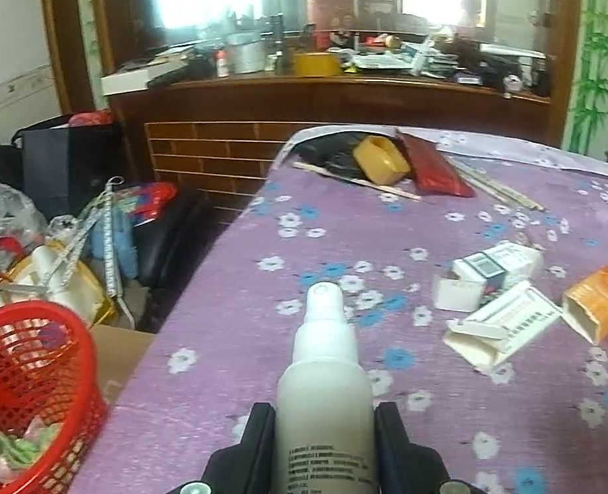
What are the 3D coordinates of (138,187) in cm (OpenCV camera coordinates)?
(-48.5, -18.6, 111.8)

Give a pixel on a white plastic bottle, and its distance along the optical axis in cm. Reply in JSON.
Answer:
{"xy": [326, 390], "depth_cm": 10.8}

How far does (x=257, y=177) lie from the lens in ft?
3.54

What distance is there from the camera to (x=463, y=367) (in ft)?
0.93

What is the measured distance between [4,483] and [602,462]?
0.53 metres

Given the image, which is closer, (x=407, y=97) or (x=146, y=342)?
(x=146, y=342)

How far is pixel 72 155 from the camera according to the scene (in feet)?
3.23

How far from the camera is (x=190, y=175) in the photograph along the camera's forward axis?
1.17m

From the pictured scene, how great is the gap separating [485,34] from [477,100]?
26.9cm

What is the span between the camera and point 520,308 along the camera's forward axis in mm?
314

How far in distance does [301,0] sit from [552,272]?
3.199 ft

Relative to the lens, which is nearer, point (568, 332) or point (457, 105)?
point (568, 332)

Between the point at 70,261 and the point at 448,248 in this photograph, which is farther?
the point at 70,261

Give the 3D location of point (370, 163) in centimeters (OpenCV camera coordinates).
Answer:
(8.6, -11.2, 52.9)

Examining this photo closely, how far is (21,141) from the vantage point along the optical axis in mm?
966

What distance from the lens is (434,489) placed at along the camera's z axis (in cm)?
7.2

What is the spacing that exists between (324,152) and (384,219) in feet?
0.54

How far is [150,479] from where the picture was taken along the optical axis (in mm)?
214

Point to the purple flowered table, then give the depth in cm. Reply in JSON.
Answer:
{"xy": [329, 239], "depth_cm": 44.1}
